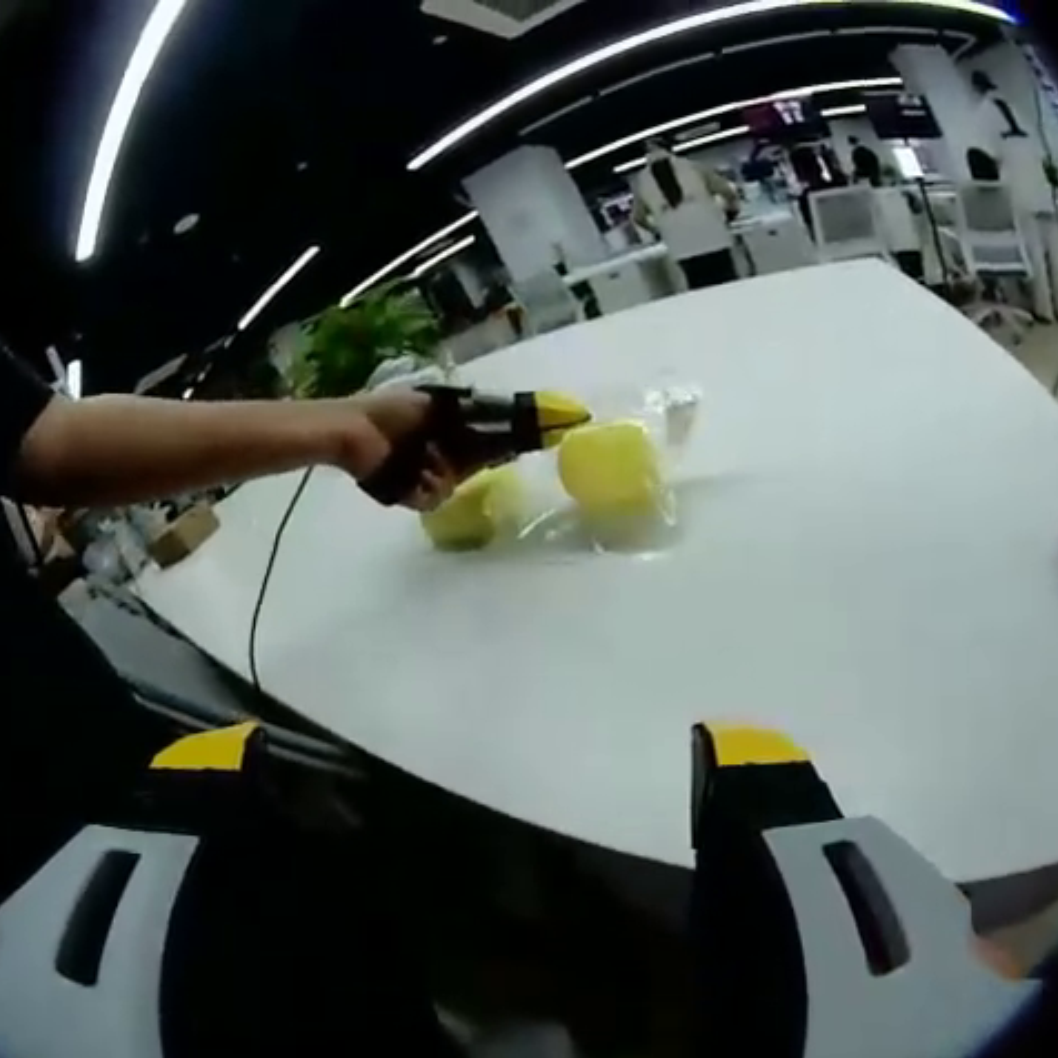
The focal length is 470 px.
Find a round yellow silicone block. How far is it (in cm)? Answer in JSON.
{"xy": [485, 505], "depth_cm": 41.8}
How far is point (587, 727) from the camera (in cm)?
21.7
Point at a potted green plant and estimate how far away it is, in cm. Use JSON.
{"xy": [387, 323], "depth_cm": 95.3}
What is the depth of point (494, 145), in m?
4.020
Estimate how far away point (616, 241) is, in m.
4.638
